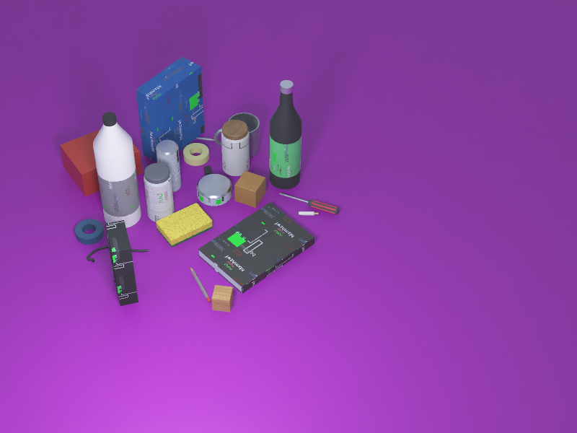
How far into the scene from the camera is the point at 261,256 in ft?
7.987

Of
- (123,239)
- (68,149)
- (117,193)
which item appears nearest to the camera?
(123,239)

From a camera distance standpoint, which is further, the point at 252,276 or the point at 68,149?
the point at 68,149

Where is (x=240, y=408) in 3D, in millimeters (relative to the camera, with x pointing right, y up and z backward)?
(-98, -393, -2178)

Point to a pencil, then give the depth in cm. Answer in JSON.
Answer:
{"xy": [200, 285], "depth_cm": 239.3}

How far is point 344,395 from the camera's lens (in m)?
2.205

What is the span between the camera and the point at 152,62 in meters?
2.956

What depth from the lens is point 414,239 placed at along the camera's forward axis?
8.235 ft

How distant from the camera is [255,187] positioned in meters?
2.542

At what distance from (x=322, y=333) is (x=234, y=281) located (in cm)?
23.4

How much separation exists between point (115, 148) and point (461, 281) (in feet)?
2.740

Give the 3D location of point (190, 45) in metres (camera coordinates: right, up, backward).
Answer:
(-0.279, 0.485, -3.013)

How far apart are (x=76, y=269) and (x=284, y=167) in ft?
1.802

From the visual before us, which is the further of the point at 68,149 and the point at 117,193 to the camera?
the point at 68,149

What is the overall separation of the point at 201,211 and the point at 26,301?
45.7cm

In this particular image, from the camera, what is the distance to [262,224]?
2503 millimetres

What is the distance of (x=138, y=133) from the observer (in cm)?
275.1

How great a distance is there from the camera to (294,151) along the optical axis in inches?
99.91
